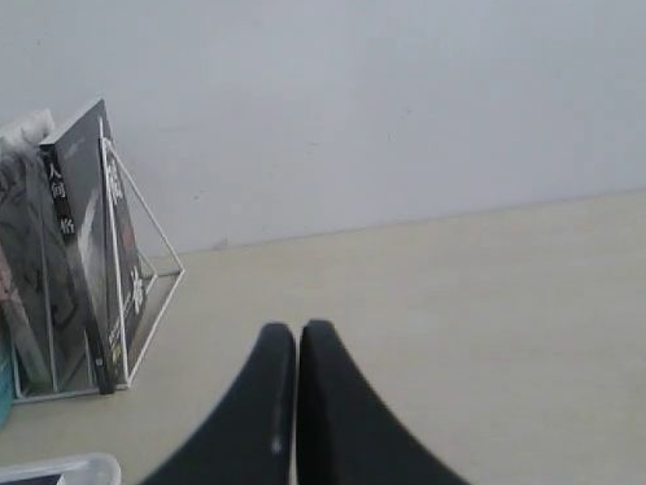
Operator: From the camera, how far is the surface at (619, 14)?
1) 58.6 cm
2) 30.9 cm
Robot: 1
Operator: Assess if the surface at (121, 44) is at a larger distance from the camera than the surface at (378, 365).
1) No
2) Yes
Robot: 2
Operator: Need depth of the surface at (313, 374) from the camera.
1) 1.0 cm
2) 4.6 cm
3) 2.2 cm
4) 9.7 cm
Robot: 4
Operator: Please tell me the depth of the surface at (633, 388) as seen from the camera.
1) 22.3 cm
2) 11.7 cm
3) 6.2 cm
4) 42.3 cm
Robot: 4
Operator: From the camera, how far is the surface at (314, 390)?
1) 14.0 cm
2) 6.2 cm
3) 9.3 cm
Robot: 3
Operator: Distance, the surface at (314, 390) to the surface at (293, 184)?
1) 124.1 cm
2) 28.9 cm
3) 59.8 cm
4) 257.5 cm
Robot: 3
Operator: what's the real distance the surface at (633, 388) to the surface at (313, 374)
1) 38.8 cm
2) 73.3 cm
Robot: 1
